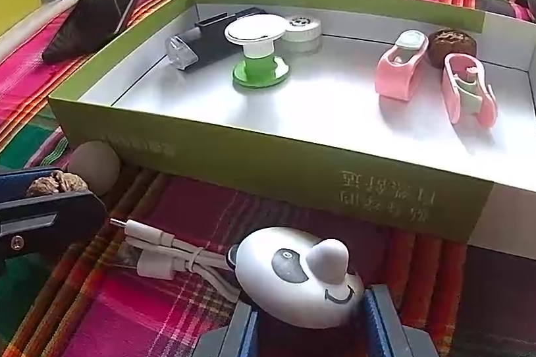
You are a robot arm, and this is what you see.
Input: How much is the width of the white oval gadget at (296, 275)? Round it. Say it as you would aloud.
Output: four centimetres
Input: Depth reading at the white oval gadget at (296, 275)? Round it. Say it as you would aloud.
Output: eleven centimetres
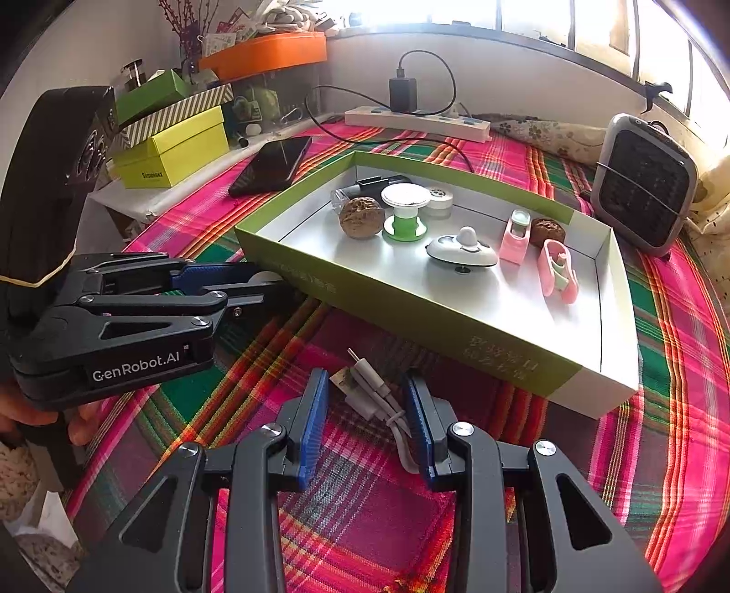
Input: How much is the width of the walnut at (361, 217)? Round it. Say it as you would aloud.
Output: three centimetres
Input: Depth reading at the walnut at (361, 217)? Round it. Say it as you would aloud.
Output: eighteen centimetres
